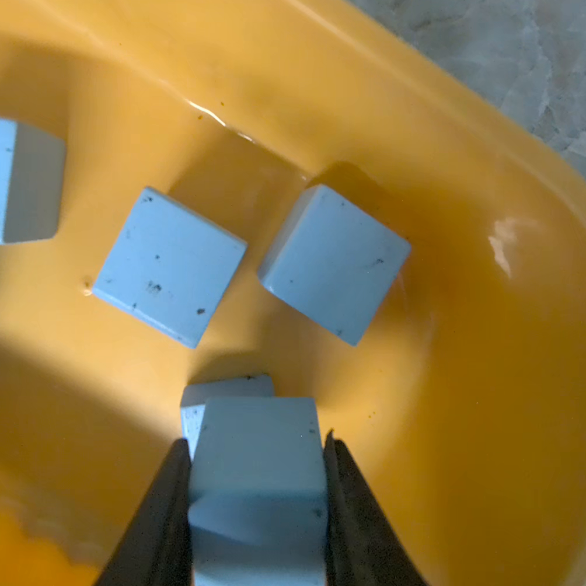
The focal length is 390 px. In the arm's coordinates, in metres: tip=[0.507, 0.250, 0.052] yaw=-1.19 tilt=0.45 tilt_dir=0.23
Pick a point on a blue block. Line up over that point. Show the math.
Blue block: pixel (260, 473)
Where the gripper would land: (255, 461)
Error right in the image ≈ 0.000 m
Error up in the image ≈ 0.006 m (as if seen from straight overhead; perspective puts the point's pixel below the landing spot)
Image right, in the arm's axes = (cos(yaw), sin(yaw)) = (cos(-1.19), sin(-1.19)) = (0.372, -0.928)
Image up, in the arm's axes = (-sin(yaw), cos(yaw)) = (0.928, 0.372)
Move = error right × image right + error up × image up = 0.000 × (0.372, -0.928) + 0.006 × (0.928, 0.372) = (0.006, 0.002) m
Target = tip + move = (0.507, 0.250) + (0.006, 0.002) = (0.513, 0.252) m
Distance to move = √(0.006² + 0.002²) = 0.006 m
Lined up before moving (within 0.02 m)? 0.006 < 0.02, so yes
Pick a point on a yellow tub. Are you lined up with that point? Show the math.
Yellow tub: pixel (530, 163)
Where the gripper would land: (255, 461)
Error right in the image ≈ 0.048 m
Error up in the image ≈ 0.065 m
Image right, in the arm's axes = (cos(yaw), sin(yaw)) = (cos(-1.19), sin(-1.19)) = (0.372, -0.928)
Image up, in the arm's axes = (-sin(yaw), cos(yaw)) = (0.928, 0.372)
Move = error right × image right + error up × image up = 0.048 × (0.372, -0.928) + 0.065 × (0.928, 0.372) = (0.078, -0.020) m
Target = tip + move = (0.507, 0.250) + (0.078, -0.020) = (0.585, 0.230) m
Distance to move = √(0.078² + (-0.020)²) = 0.081 m
Lined up (within 0.02 m)? 0.081 ≥ 0.02, so no
